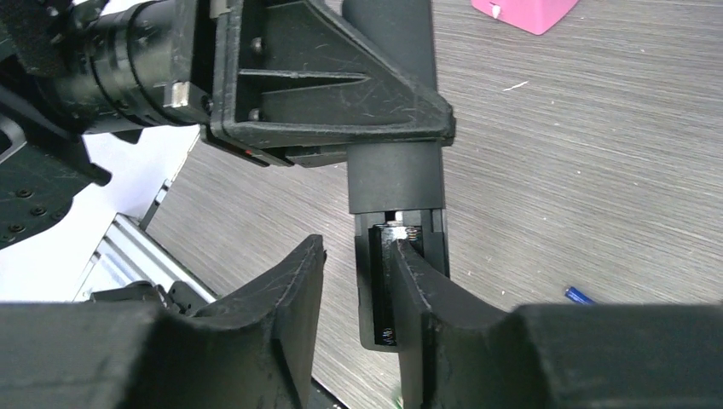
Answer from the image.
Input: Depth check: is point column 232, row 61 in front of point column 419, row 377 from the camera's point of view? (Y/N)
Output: N.
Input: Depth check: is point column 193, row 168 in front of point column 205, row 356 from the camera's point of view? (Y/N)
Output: N.
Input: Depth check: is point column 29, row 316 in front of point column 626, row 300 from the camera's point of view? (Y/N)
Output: Y.
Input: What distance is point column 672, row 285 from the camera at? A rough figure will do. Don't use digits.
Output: Two hundred eighty-five millimetres.
